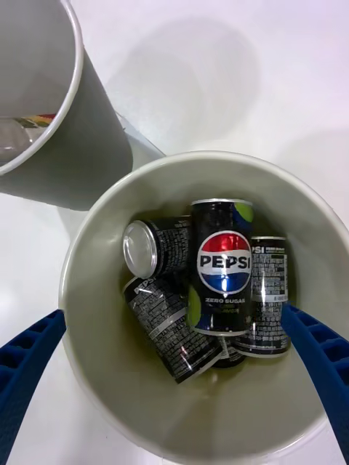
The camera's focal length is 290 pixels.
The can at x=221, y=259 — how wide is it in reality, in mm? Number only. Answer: 51
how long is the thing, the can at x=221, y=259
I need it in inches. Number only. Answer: 4.3
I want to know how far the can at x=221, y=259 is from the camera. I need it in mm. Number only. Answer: 228
